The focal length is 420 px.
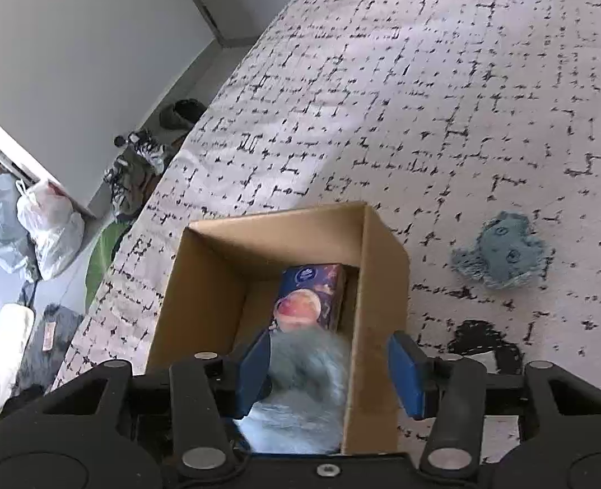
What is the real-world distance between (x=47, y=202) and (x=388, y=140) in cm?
123.9

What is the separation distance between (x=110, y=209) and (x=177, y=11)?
32.71 inches

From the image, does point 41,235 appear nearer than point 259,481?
No

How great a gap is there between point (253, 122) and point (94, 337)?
32.2cm

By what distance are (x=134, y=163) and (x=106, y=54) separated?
0.419 meters

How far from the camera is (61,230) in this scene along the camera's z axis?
1.268 meters

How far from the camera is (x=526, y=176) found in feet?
1.015

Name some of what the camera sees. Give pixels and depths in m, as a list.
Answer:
- tissue pack (311, 296): 0.317 m
- flat blue-grey soft toy (501, 260): 0.269 m

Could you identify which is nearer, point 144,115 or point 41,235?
point 41,235

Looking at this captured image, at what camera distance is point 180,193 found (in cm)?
48.9

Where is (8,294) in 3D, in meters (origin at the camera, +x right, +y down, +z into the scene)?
(-1.213, 0.209, 1.415)

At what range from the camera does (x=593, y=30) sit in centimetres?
35.9

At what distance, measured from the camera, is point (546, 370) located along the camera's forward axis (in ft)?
0.258

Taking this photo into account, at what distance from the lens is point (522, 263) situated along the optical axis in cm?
25.7

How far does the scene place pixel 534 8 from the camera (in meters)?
0.417

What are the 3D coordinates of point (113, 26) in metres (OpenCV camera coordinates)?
(-0.685, -0.771, 1.246)

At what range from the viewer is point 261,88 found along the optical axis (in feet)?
1.769

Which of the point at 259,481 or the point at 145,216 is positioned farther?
the point at 145,216
